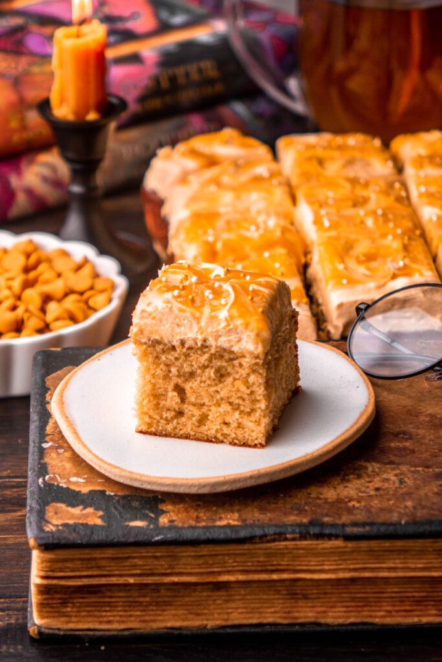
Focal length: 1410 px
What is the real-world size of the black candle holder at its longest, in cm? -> 12.6 centimeters
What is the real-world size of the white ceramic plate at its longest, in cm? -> 13.2 centimeters
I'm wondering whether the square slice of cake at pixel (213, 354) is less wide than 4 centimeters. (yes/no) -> no
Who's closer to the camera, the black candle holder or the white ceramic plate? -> the white ceramic plate
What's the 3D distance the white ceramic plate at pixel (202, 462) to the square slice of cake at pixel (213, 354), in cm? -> 4.5 centimeters
